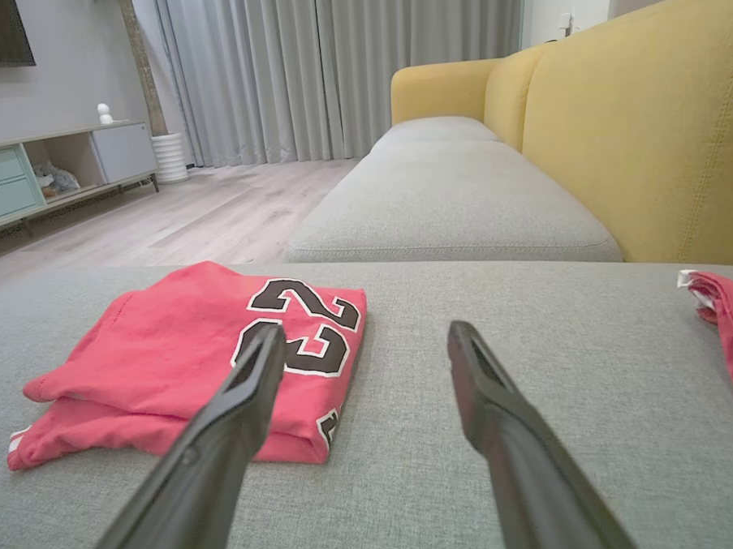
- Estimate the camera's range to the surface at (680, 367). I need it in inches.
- From the lens, the surface at (680, 367) is about 10 in away.
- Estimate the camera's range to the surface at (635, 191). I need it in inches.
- From the lens, the surface at (635, 191) is about 24 in away.
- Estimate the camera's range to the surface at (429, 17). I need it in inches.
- From the lens, the surface at (429, 17) is about 128 in away.
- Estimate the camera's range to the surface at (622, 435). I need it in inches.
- From the lens, the surface at (622, 435) is about 8 in away.
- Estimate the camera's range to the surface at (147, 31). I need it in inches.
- From the lens, the surface at (147, 31) is about 135 in away.
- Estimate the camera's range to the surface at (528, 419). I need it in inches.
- From the lens, the surface at (528, 419) is about 3 in away.
